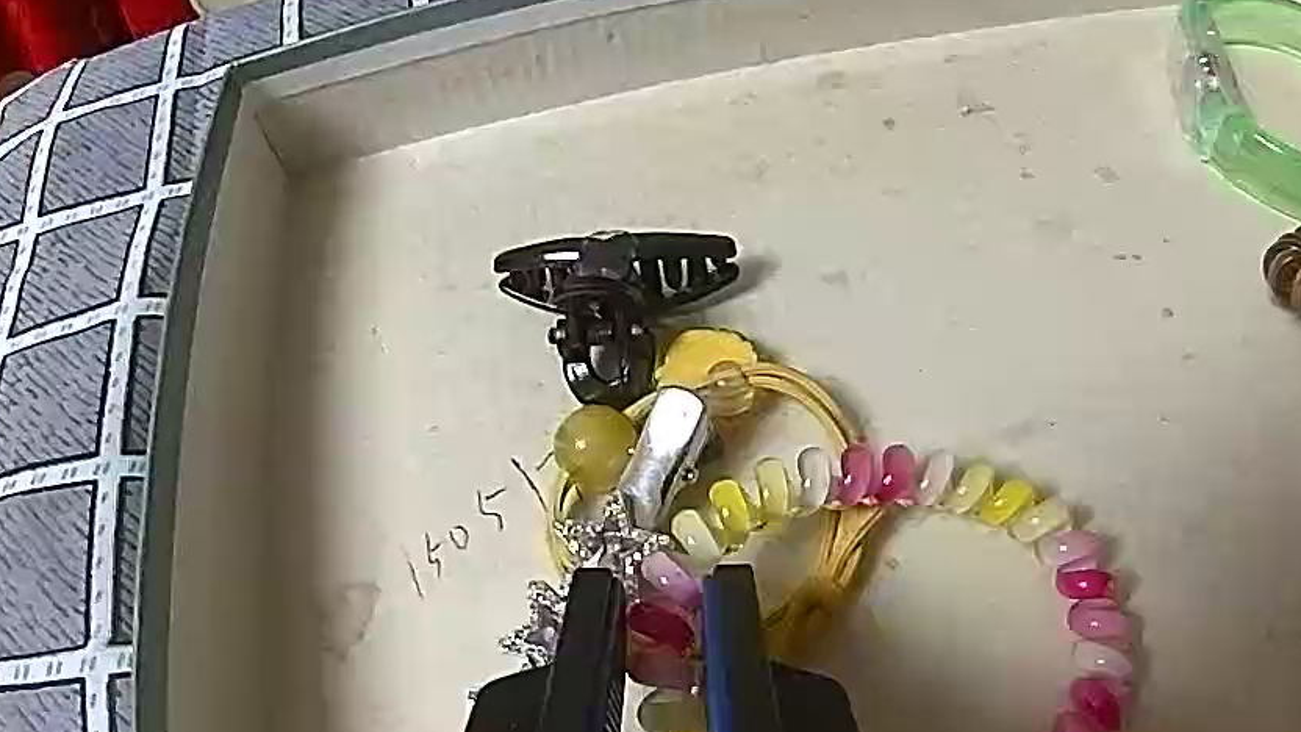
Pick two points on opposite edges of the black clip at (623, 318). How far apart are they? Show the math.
Actual size ≈ 2.9 cm
Edges: (611, 232), (636, 399)
Apparent size = √((636 - 611)² + (399 - 232)²) = 169 px
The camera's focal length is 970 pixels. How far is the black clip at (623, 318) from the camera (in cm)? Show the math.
Distance = focal length × actual size / apparent size = 970 × 2.9 / 169 = 16.6 cm
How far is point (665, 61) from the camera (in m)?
0.212
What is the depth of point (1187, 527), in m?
0.139
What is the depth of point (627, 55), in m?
0.209
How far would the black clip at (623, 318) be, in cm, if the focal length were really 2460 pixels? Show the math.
Distance = focal length × actual size / apparent size = 2460 × 2.9 / 169 = 42.2 cm
